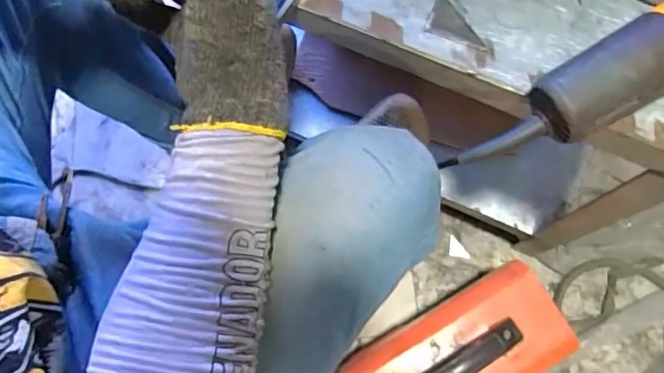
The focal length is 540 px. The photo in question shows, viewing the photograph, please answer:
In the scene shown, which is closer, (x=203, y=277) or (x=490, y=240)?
(x=203, y=277)

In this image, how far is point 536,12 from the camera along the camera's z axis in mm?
431

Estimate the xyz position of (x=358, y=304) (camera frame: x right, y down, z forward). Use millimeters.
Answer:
(19, 80, 367)

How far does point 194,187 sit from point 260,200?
0.04 m

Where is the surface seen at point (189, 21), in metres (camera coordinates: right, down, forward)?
(-0.076, -0.089, 0.288)

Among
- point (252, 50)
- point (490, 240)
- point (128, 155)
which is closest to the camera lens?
point (252, 50)

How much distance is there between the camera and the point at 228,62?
289mm

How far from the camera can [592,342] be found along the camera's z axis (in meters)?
0.82

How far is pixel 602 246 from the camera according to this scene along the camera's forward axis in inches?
34.42

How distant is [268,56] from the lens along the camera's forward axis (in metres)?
0.30

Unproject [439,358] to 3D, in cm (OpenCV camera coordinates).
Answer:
(13.8, 21.8, 68.7)

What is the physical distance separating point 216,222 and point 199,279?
1.26 inches

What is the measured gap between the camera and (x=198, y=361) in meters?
0.29

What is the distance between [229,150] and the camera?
0.993ft

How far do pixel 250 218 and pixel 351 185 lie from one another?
7.7 cm

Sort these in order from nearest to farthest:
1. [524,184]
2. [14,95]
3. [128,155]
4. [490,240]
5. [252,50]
[252,50], [14,95], [524,184], [490,240], [128,155]

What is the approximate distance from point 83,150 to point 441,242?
26.81 inches

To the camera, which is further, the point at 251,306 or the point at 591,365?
the point at 591,365

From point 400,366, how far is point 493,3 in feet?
1.51

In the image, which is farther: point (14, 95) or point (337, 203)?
point (14, 95)

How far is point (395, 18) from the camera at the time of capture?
17.26 inches

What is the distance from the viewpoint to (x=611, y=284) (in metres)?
0.87

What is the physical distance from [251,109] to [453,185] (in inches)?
21.26
